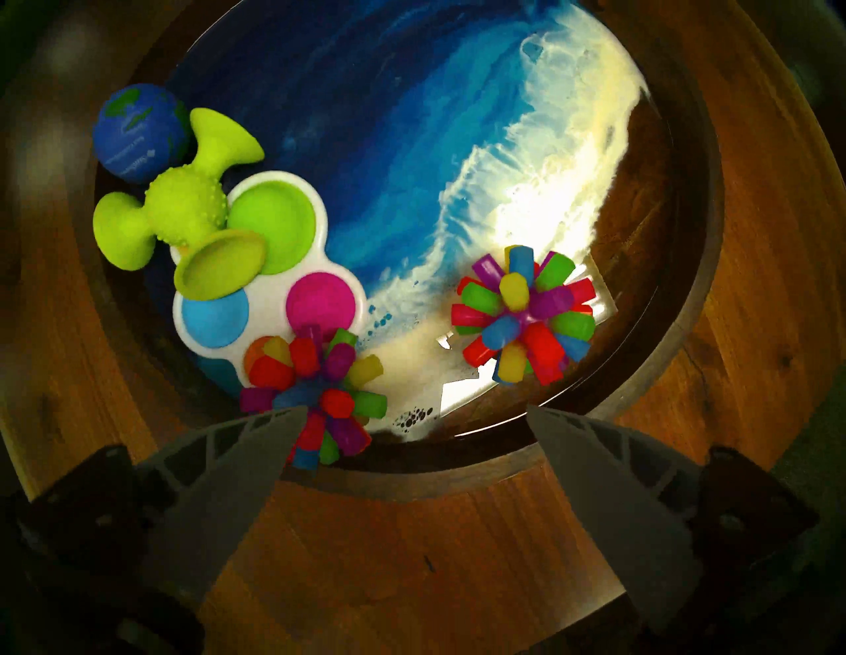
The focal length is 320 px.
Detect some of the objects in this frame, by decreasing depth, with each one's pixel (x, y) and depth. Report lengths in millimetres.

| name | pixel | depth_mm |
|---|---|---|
| round wooden tray | [656, 250] | 205 |
| green suction cup toy | [185, 206] | 152 |
| multicolored spiky ball | [329, 381] | 151 |
| blue globe ball | [142, 131] | 148 |

